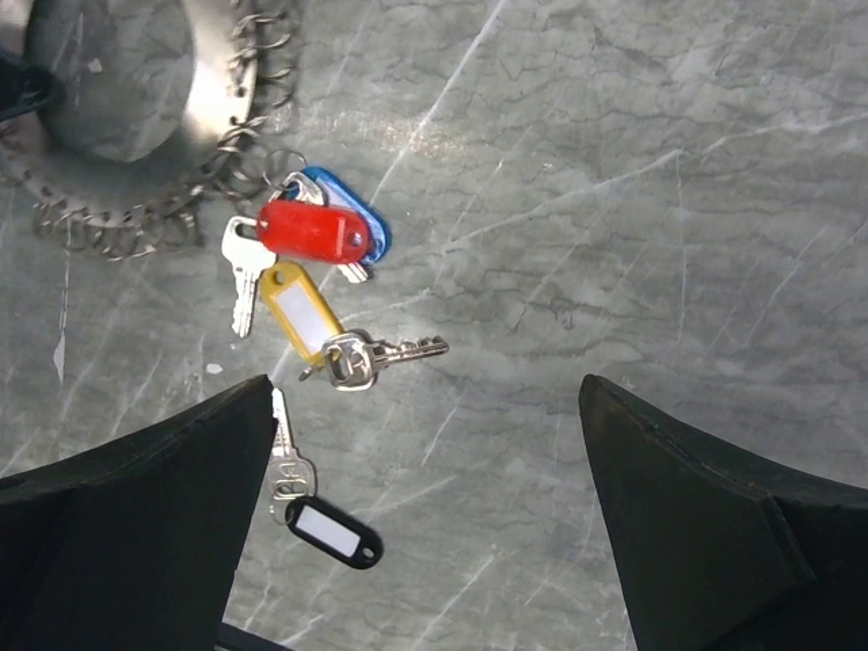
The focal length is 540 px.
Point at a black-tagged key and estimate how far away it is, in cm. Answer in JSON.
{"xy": [315, 521], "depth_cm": 24.4}
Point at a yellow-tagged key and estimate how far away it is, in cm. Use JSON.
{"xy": [290, 294], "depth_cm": 22.7}
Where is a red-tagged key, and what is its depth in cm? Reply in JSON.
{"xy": [296, 229], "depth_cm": 21.4}
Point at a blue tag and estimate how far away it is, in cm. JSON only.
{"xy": [339, 195], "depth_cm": 21.5}
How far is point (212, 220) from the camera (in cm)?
23.2
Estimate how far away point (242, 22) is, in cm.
21.4
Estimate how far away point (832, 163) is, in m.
0.179
